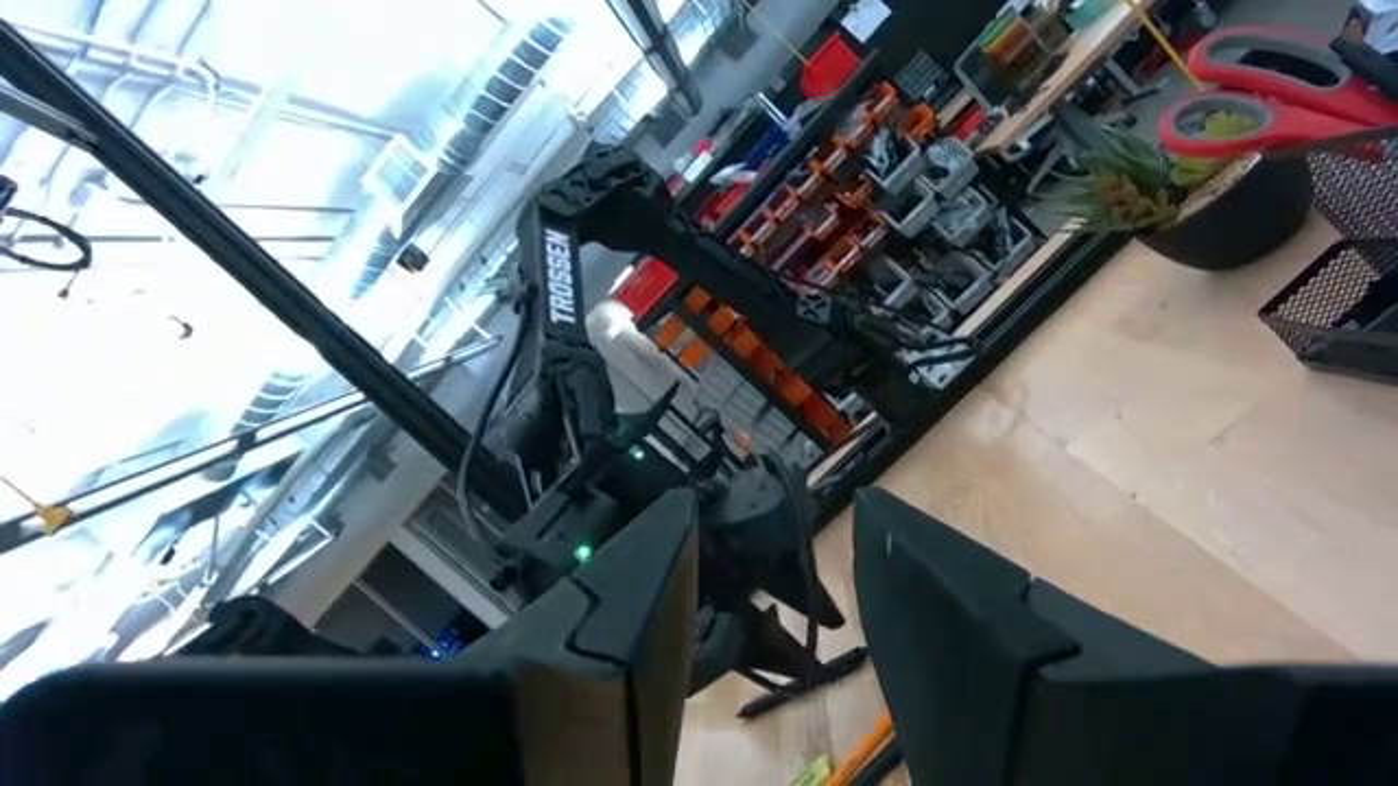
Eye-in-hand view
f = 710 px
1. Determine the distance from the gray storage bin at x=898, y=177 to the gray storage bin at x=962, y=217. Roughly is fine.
About 221 mm
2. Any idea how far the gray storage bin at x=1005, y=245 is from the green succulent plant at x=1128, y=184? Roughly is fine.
About 1797 mm
